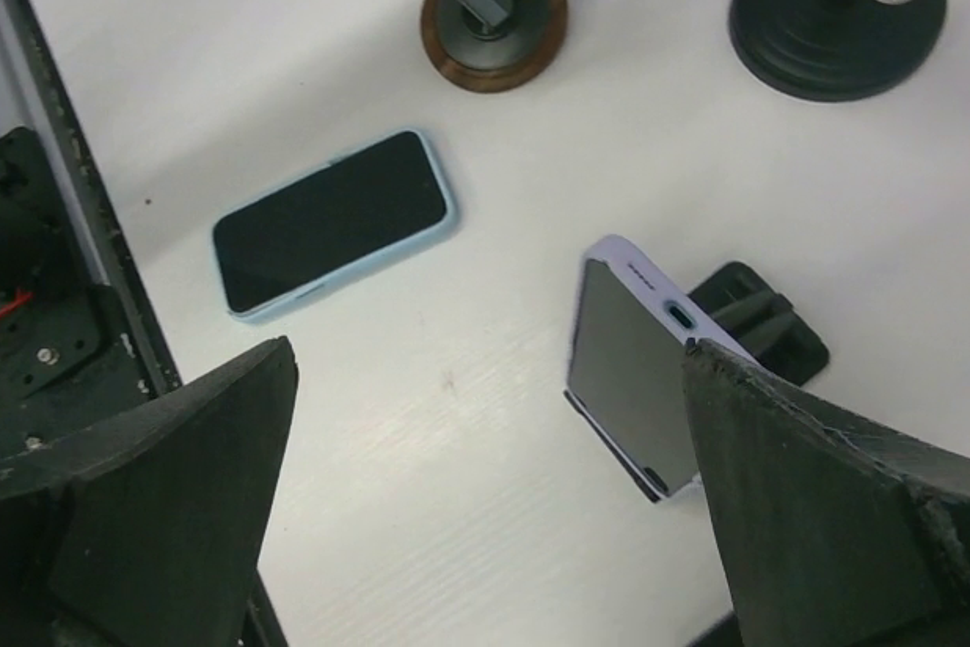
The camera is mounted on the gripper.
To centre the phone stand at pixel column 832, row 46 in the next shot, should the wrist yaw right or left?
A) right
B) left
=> A) right
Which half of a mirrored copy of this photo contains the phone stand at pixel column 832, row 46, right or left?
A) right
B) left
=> B) left
